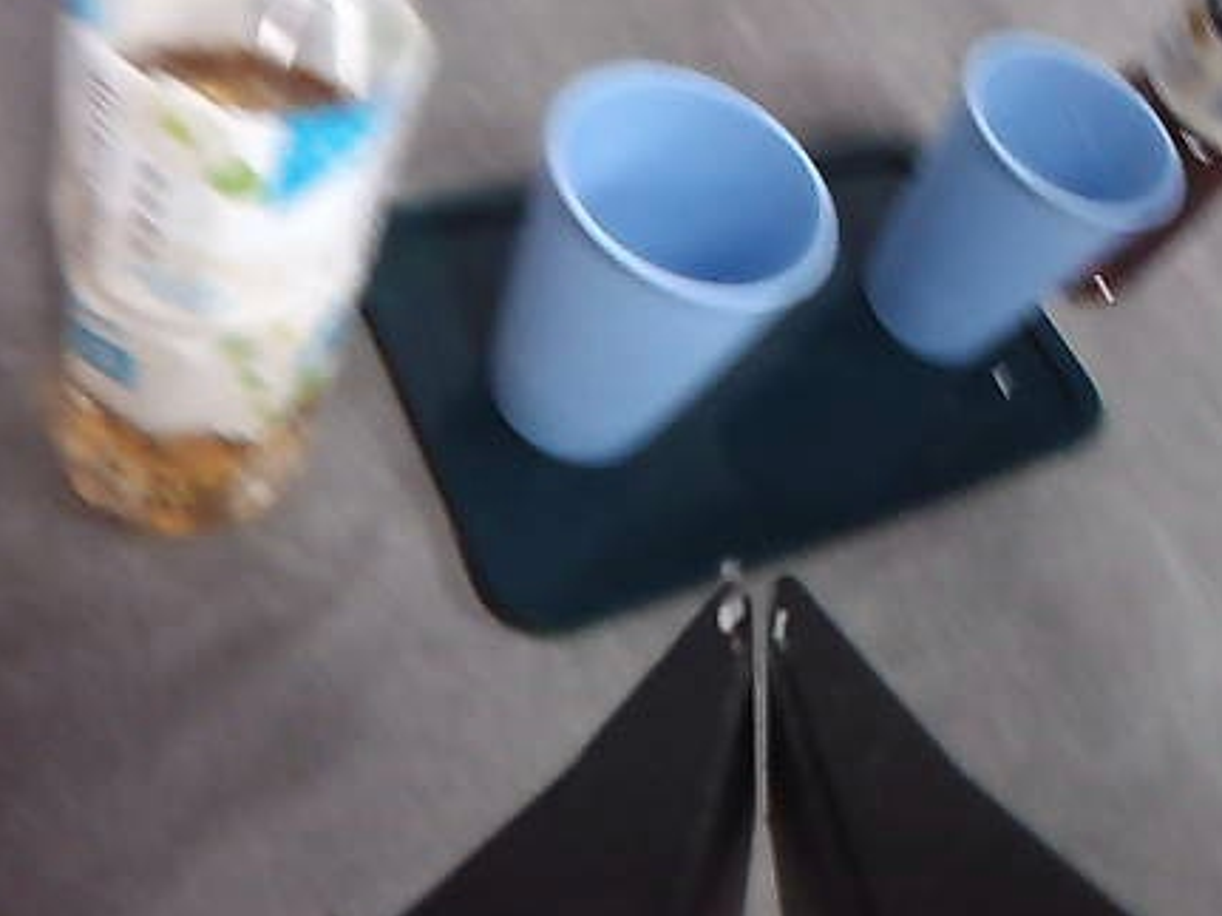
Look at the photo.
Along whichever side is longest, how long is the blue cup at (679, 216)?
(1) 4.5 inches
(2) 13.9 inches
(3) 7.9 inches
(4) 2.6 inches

(1)

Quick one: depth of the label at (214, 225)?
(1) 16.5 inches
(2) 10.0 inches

(2)

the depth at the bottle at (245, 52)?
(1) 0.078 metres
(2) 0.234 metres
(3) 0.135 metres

(2)

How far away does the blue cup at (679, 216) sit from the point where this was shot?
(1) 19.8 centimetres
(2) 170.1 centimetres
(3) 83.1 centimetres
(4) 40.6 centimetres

(4)

